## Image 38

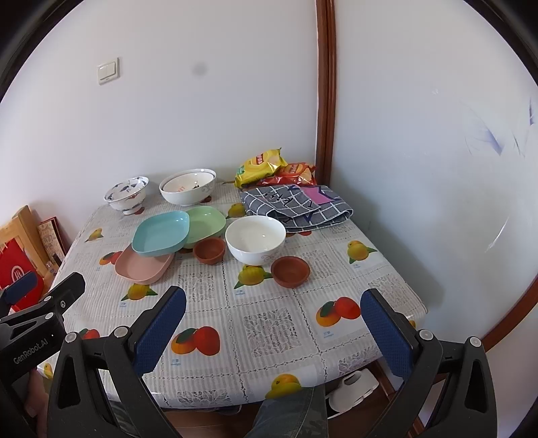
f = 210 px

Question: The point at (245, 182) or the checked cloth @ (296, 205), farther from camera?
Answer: The point at (245, 182).

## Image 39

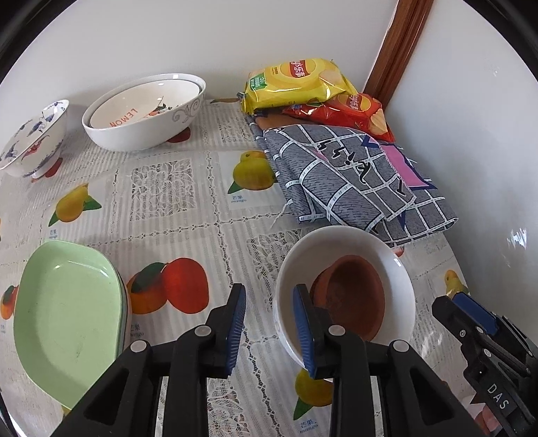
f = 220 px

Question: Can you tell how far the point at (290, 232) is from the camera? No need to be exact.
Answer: 22 cm.

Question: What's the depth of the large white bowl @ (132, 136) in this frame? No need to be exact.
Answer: 21 cm.

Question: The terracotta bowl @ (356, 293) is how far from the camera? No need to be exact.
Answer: 15 cm.

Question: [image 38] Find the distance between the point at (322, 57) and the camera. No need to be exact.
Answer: 57 cm.

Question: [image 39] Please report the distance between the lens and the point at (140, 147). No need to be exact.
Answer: 24 cm.

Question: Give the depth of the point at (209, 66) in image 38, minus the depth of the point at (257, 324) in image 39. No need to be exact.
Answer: 36 cm.

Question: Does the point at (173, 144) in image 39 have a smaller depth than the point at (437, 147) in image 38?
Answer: Yes.

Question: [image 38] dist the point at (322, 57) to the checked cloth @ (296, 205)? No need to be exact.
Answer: 60 cm.

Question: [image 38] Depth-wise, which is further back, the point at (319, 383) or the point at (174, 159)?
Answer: The point at (174, 159).

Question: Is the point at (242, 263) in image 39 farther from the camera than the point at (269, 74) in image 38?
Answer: No.

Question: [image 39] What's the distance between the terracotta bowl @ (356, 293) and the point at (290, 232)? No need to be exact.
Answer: 9 cm.

